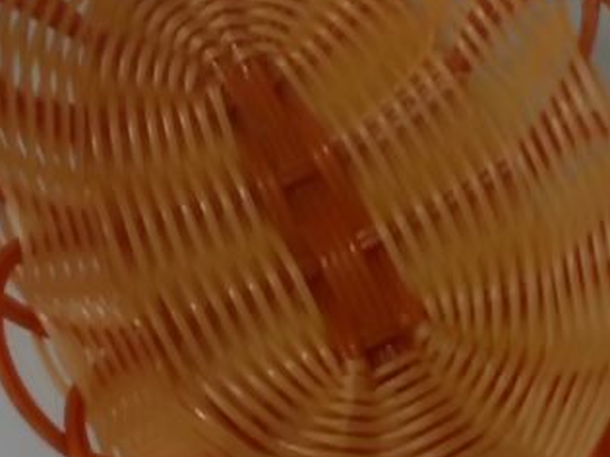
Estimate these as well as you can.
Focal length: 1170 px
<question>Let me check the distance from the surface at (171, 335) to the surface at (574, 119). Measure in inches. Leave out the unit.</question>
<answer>3.3</answer>
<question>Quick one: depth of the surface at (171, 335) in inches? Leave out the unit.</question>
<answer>8.7</answer>
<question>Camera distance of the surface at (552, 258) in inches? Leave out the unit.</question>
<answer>8.4</answer>
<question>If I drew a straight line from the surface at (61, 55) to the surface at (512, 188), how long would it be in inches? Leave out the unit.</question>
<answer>3.8</answer>
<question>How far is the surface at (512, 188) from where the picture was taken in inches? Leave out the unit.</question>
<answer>8.8</answer>
